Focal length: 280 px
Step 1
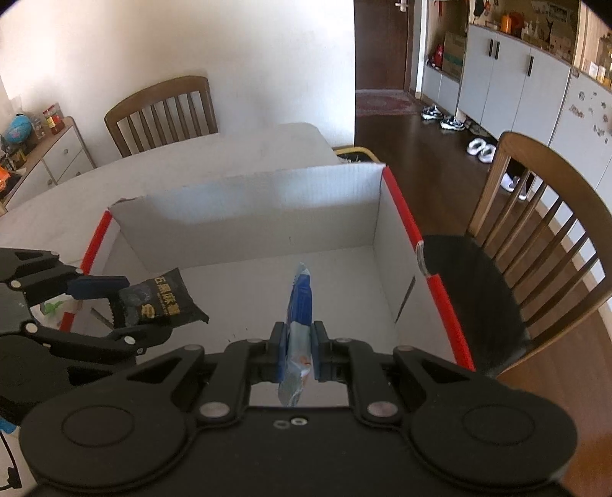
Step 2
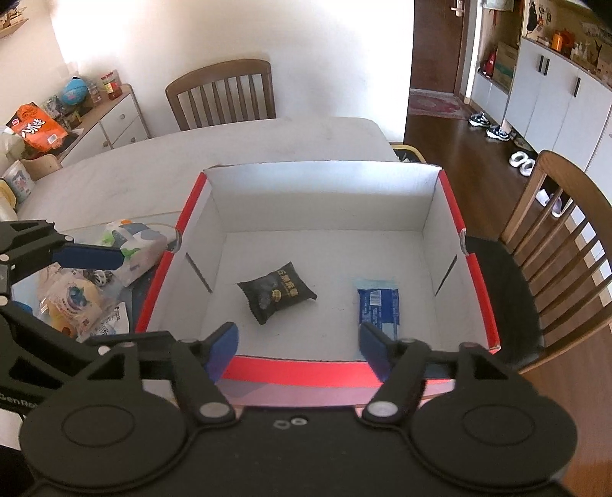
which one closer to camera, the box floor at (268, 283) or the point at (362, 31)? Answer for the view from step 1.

The box floor at (268, 283)

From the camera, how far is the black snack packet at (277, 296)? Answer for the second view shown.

29.1 centimetres

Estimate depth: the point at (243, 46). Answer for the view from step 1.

86.3 centimetres

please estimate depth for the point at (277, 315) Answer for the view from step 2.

30.9 centimetres

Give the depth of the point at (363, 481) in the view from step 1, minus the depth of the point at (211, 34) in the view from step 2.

-82.3 centimetres

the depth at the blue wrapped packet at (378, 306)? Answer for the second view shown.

28.9 centimetres

